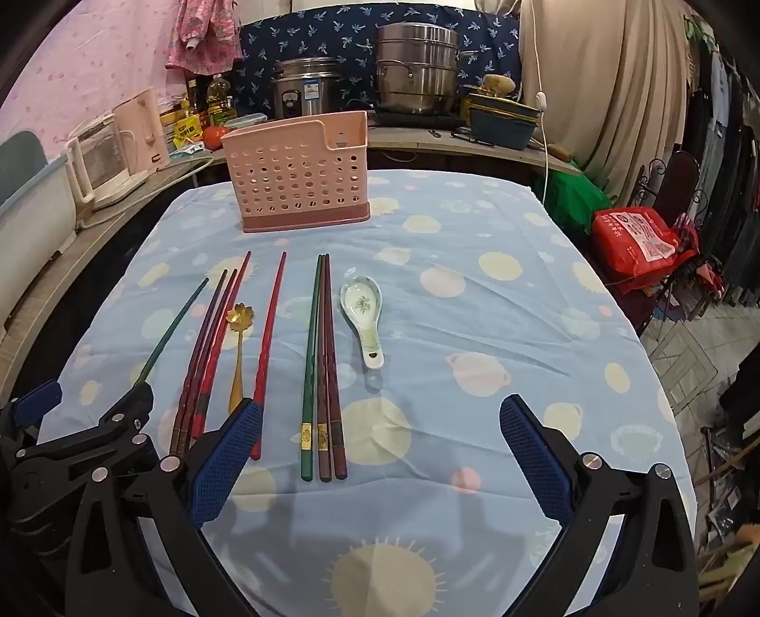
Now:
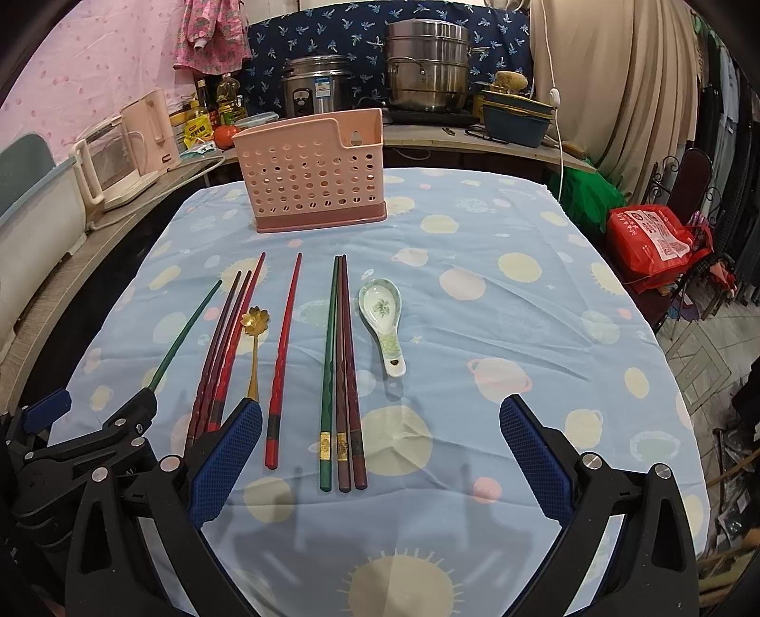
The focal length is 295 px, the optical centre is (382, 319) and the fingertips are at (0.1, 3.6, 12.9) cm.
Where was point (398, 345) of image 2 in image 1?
[378, 339]
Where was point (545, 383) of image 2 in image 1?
[524, 378]
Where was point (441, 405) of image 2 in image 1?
[421, 397]
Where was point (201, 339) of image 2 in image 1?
[188, 334]
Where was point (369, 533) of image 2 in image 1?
[351, 522]
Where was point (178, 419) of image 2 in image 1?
[165, 412]
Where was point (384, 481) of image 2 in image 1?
[363, 470]
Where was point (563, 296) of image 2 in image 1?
[543, 294]
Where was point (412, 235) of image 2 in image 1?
[395, 234]
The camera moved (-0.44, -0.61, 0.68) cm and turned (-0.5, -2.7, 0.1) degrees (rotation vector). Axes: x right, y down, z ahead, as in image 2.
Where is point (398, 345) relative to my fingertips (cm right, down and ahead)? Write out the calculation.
In image 1: (378, 339)
Lens distortion: small
Without the rotation = (378, 339) rotated by (0.5, 2.7, -0.1) degrees = (392, 336)
Disparity in y = 336 − 345 = -9 px, too small to triangulate
Estimated depth ≈ 23.1 cm
Right of the camera = (x − centre x) × depth ÷ focal length = (398 − 382) × 23.1 ÷ 295 = 1.3 cm
Down from the camera = (y − centre y) × depth ÷ focal length = (345 − 319) × 23.1 ÷ 295 = 2.0 cm
Offset = (right, down, depth) − fingertips = (1.3, 2.0, 23.1) − (0.1, 3.6, 12.9) = (1.2, -1.6, 10.2) cm
Between the fingers? no
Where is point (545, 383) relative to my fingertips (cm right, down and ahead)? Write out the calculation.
In image 1: (524, 378)
Lens distortion: too large to triangulate
Estimated depth ≈ 20.6 cm
Right of the camera ≈ 13.0 cm
Down from the camera ≈ 5.2 cm
Offset = (right, down, depth) − fingertips = (13.0, 5.2, 20.6) − (0.1, 3.6, 12.9) = (12.9, 1.6, 7.7) cm
Between the fingers? no
